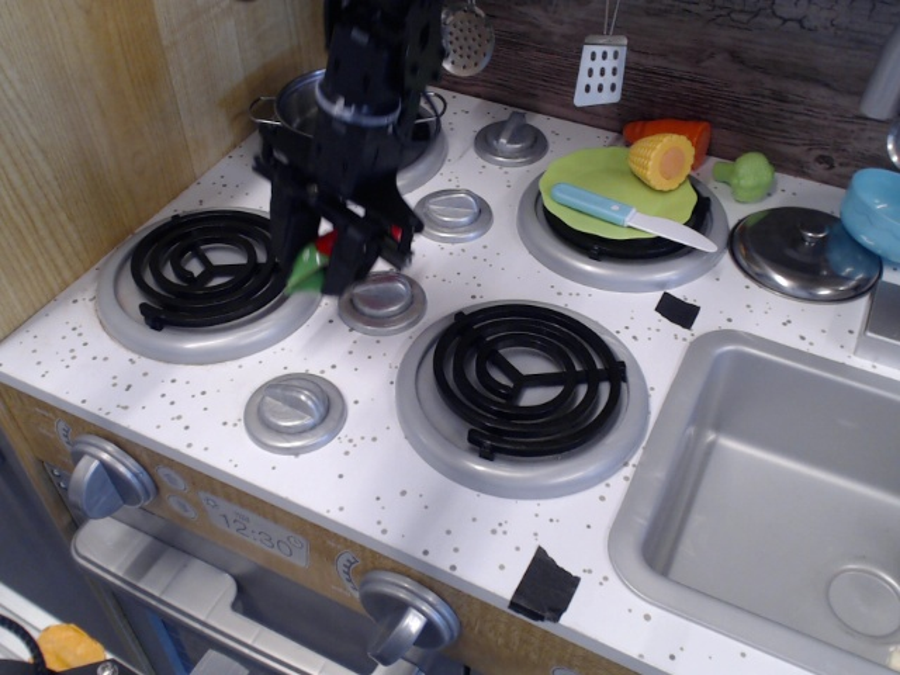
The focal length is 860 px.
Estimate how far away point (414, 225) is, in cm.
41.5
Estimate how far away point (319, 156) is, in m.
0.415
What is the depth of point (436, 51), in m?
0.389
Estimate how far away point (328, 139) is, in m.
0.406
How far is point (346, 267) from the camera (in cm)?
43.8
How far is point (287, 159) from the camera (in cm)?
43.8
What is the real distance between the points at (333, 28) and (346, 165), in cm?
6.1
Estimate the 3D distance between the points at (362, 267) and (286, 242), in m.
0.043
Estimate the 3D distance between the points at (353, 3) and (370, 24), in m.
0.021
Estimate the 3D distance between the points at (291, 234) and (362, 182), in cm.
6.3
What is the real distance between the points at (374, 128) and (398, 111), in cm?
1.4
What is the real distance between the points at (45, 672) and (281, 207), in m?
0.251
